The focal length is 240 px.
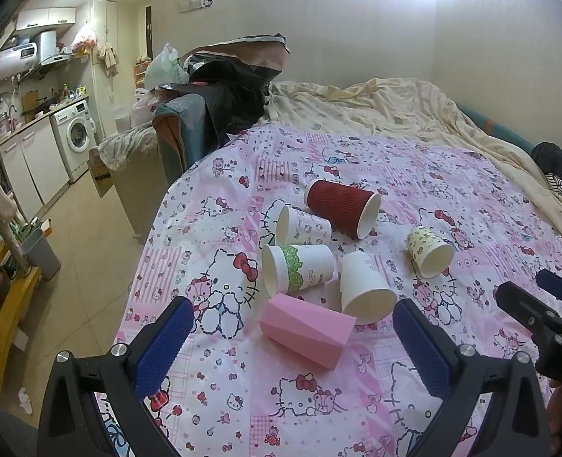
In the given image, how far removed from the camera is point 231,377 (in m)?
0.214

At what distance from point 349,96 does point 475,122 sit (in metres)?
0.812

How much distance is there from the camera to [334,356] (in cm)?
20.3

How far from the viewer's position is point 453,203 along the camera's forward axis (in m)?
0.481

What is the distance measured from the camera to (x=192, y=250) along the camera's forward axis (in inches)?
13.96

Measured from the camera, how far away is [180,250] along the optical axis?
0.357 meters

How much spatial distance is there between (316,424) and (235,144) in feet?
1.803

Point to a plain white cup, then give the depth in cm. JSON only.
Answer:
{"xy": [363, 287], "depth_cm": 24.7}

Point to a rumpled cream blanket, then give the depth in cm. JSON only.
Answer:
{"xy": [406, 104], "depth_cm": 117.8}

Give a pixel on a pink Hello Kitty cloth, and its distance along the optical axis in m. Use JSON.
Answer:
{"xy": [329, 407], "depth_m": 0.192}

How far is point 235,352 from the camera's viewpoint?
0.241 m

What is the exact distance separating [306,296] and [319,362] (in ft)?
0.349

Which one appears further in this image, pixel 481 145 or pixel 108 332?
pixel 481 145

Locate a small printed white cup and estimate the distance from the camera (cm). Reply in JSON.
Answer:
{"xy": [304, 226], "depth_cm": 33.5}

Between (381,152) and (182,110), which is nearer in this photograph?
(182,110)

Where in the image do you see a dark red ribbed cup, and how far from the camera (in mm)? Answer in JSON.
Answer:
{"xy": [342, 208], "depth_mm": 385}

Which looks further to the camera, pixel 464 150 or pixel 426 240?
pixel 464 150

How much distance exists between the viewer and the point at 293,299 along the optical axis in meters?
0.256

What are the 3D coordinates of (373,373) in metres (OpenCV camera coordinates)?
(0.107, 0.171, 0.225)

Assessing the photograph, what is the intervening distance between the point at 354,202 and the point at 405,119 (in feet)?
3.552

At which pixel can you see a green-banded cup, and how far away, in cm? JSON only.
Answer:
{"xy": [299, 268], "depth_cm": 27.9}

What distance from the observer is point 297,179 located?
53.0 cm

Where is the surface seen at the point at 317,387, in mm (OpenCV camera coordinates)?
(38, 174, 215)
